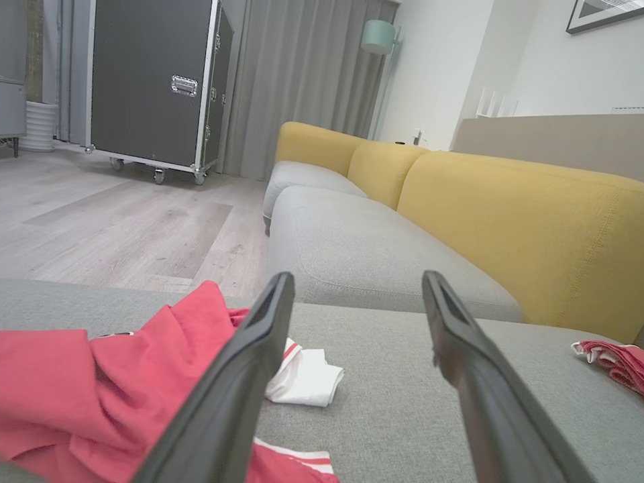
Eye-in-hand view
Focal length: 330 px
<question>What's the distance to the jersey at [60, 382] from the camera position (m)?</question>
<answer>0.19</answer>
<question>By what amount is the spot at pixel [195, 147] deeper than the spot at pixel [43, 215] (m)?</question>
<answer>0.90</answer>
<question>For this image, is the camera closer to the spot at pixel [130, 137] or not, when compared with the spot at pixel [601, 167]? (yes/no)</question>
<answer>no</answer>
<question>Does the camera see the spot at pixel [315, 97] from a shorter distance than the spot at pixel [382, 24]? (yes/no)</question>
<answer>no</answer>
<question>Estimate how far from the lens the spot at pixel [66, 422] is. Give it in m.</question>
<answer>0.17</answer>
